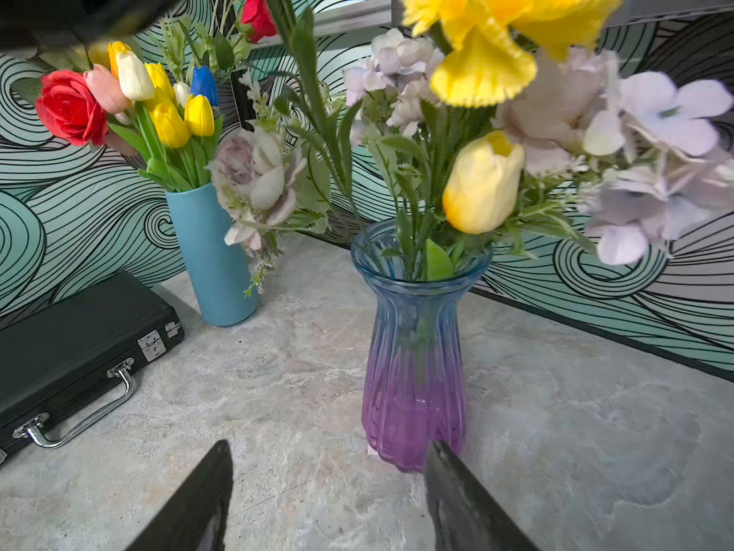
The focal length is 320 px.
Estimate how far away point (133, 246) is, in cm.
66.0
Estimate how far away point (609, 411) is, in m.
0.358
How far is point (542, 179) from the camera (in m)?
0.155
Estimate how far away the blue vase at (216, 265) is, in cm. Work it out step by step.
Physical size: about 21.3 cm
Opposite edges: (194, 189), (234, 323)
Size in the image = sqrt((234 - 194)^2 + (323 - 189)^2) = 140 px
Depth = focal length * physical size / size in the image = 320 * 21.3 / 140 = 48.7 cm
